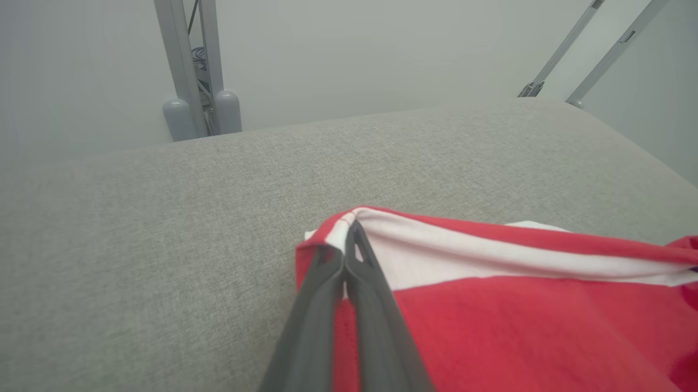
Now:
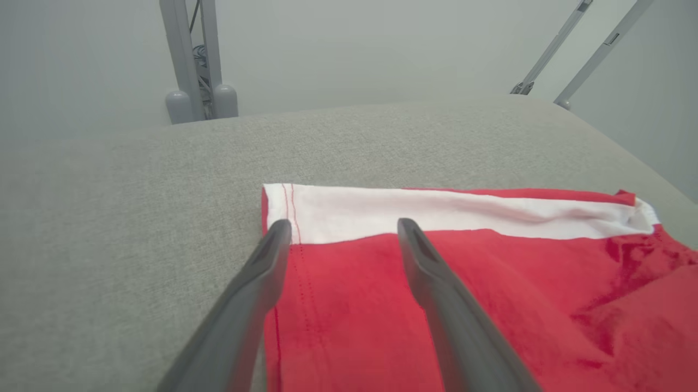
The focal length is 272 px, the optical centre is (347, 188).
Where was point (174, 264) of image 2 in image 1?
[178, 342]
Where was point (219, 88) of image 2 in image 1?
[221, 95]
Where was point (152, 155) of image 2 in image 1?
[148, 186]
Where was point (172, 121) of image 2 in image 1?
[171, 133]
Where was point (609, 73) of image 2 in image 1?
[624, 73]
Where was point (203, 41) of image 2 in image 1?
[202, 43]
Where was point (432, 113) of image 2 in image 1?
[457, 122]
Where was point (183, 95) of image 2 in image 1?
[182, 103]
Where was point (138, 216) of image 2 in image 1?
[131, 273]
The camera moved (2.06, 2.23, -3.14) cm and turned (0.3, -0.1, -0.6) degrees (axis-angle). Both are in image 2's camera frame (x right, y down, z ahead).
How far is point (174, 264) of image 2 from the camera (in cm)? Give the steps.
In image 1: (178, 342)
Lens distortion: small
Corrected for the turn = (178, 342) rotated by (-0.3, 0.1, 0.6) degrees = (177, 342)
Disparity in y = 342 - 264 = 78 px
Pixels from centre = 342 - 188 = 154 px
Depth = (focal length × move down - pixels from centre × move ahead) / disparity = (272 × 2.23 - 154 × (-3.14)) / 78 = (606.56 - (-483.56)) / 78 = 1090.12 / 78 = 14.0 cm
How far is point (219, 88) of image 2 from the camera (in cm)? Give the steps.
In image 1: (221, 95)
Lens distortion: small
Corrected for the turn = (221, 95) rotated by (-0.3, 0.1, 0.6) degrees = (223, 95)
Disparity in y = 95 - 88 = 7 px, too small to triangulate
Depth ≈ 47.7 cm
